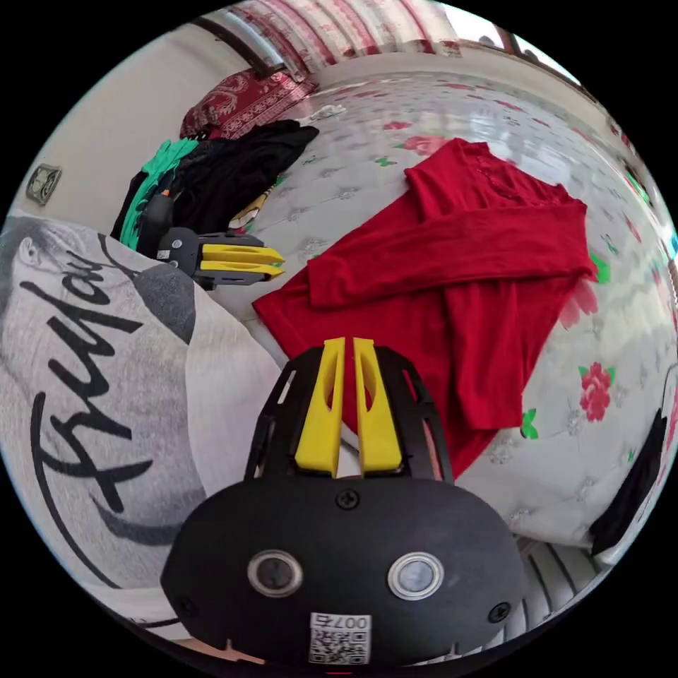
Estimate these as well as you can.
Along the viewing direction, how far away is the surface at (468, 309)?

Roughly 10.1 inches.

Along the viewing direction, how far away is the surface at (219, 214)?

Roughly 20.7 inches.

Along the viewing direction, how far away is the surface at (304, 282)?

Roughly 14.8 inches.

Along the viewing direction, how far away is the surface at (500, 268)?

Roughly 9.4 inches.

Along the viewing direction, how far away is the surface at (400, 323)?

Roughly 11.6 inches.

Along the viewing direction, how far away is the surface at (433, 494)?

Roughly 1.7 inches.

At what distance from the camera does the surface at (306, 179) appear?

Looks like 19.0 inches.

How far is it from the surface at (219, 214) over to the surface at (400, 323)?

Roughly 27.4 inches in a straight line.

